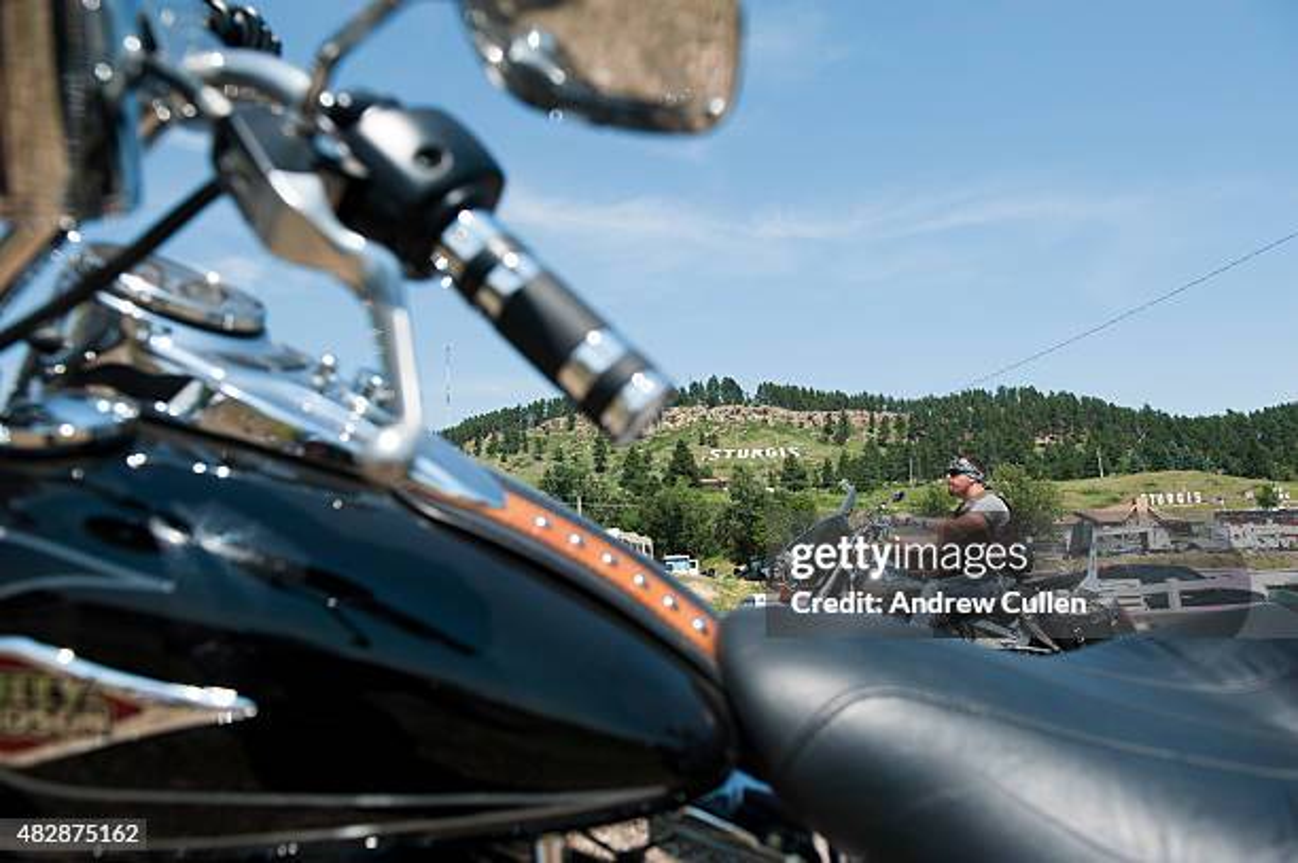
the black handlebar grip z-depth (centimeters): 74.5
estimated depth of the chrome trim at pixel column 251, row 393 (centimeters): 82.4
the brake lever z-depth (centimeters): 73.4
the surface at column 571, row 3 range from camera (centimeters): 72.4
